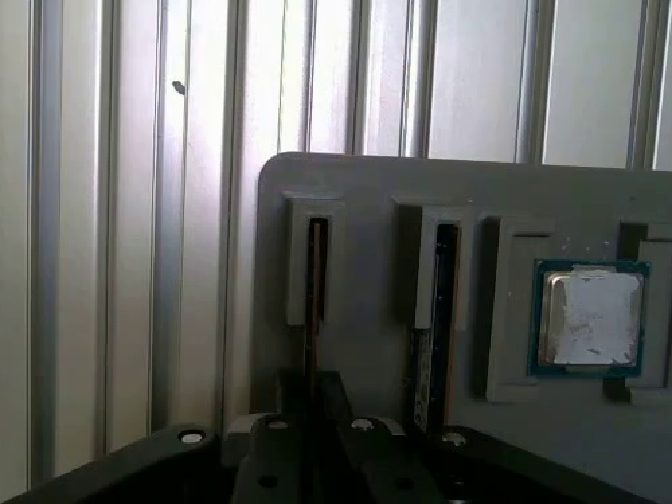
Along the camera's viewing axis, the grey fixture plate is 17.7 cm out.
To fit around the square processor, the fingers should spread 3.5 cm.
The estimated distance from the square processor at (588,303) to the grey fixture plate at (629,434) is 5.5 cm.
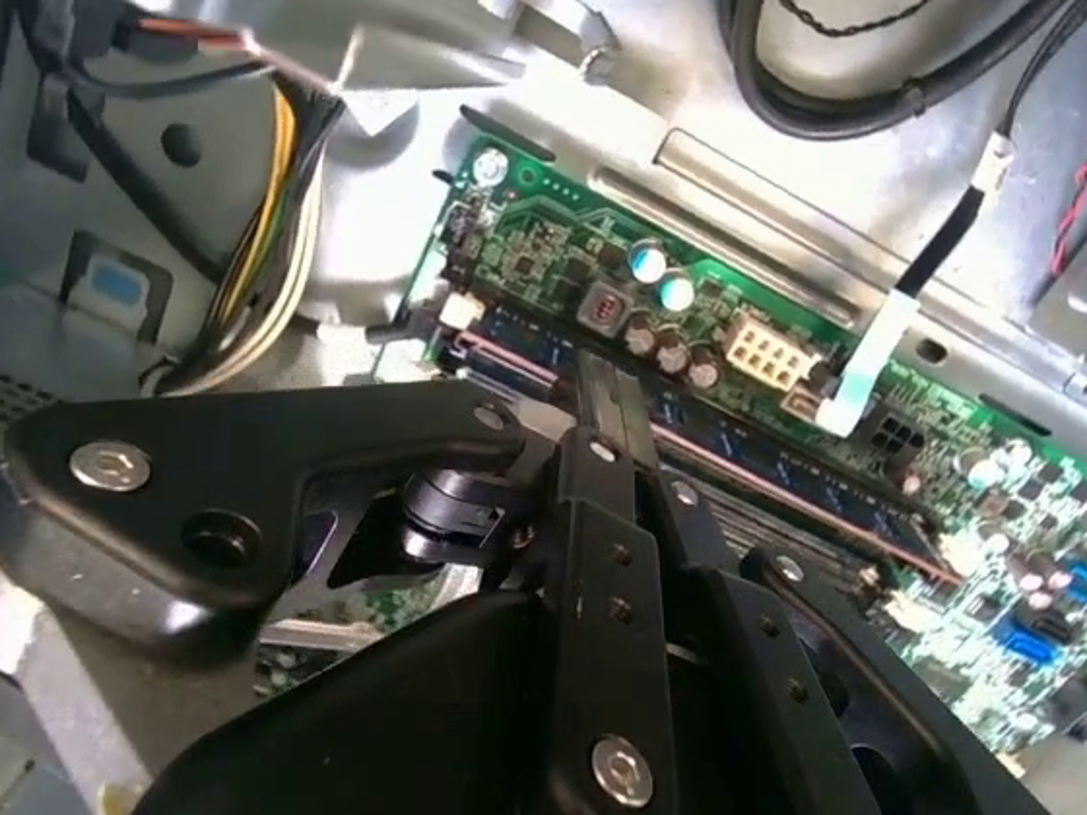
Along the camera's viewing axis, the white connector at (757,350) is 18.4 cm out.
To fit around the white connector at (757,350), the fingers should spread 1.1 cm.
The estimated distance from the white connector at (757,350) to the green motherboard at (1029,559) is 11.0 cm.
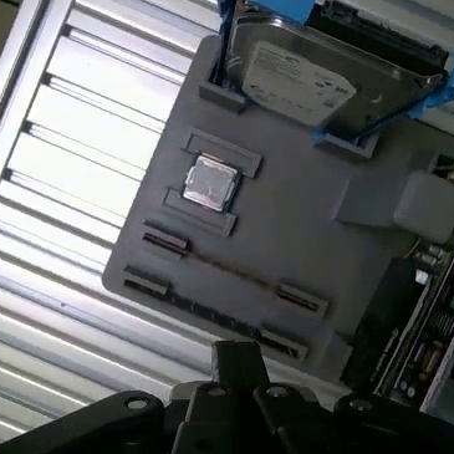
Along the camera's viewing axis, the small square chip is 35.4 cm out.
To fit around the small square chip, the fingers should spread 3.5 cm.
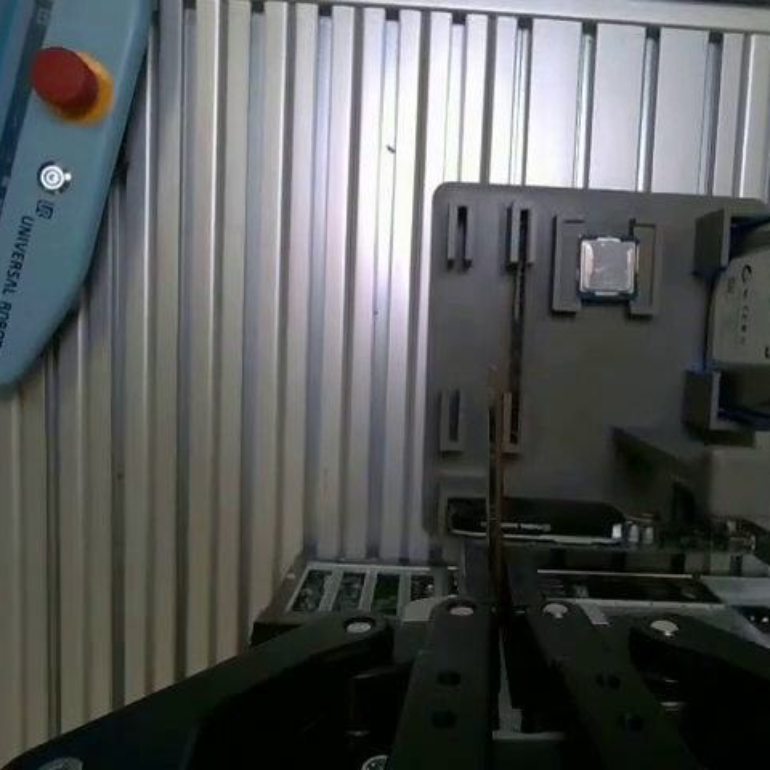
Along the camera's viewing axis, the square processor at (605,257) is 37.1 cm out.
